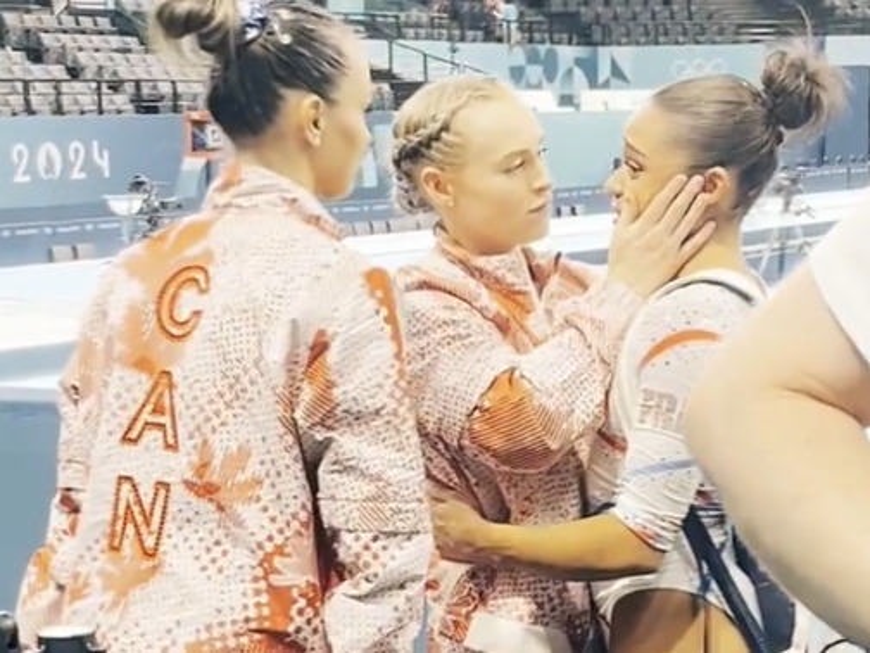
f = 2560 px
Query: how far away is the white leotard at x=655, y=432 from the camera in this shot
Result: The camera is 3.3 m from the white leotard at x=655, y=432.
